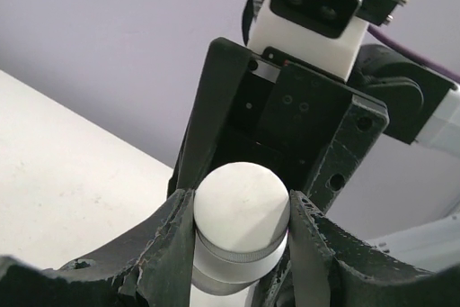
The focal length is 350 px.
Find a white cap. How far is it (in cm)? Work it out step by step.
Pixel: (242, 200)
Endpoints: (197, 227), (286, 229)
Span in pixels = √((286 - 197)² + (229 - 227)²) = 89 px
Actual span ≈ 3.4 cm
Depth = focal length × actual span / span in pixels = 350 × 3.4 / 89 = 13.4 cm
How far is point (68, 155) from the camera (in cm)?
56.4
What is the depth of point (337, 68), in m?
0.195
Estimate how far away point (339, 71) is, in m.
0.196
